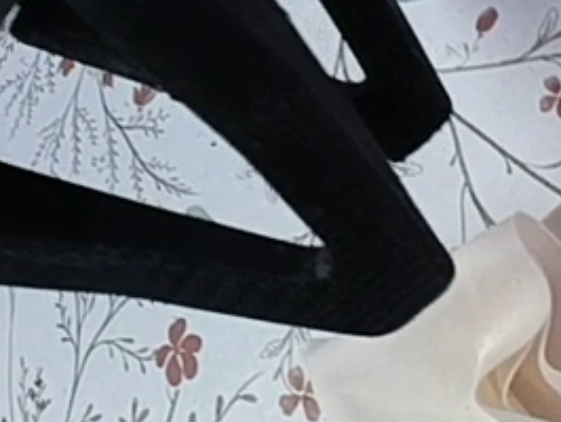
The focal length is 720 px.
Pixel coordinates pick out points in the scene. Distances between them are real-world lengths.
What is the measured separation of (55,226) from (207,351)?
0.137 metres

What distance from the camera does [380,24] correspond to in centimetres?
10.7

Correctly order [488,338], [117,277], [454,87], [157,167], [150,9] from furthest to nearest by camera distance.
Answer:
[157,167], [454,87], [488,338], [117,277], [150,9]

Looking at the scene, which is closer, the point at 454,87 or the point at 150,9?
the point at 150,9

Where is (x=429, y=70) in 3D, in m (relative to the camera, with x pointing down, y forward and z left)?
(-0.022, 0.111, -0.024)

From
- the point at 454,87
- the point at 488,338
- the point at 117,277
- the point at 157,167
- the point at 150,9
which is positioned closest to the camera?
the point at 150,9

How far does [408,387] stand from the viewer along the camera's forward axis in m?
0.144

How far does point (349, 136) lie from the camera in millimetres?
72

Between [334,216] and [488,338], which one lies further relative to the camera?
[488,338]

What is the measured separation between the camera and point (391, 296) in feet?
0.280

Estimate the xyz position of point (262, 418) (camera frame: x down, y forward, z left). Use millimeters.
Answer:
(58, 194, 5)

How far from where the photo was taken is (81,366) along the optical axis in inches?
9.45

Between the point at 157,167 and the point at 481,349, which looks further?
the point at 157,167

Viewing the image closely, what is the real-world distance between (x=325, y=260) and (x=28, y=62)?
271mm

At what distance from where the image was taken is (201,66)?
2.46 inches

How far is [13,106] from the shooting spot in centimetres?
31.0

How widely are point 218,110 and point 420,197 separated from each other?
0.420 ft

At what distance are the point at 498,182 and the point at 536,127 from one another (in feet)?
0.056

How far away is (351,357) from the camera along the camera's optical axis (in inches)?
5.97

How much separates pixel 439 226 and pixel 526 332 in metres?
0.059

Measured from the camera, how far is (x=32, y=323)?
0.260 m

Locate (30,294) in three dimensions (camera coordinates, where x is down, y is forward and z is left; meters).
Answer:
(0.033, 0.265, 0.096)
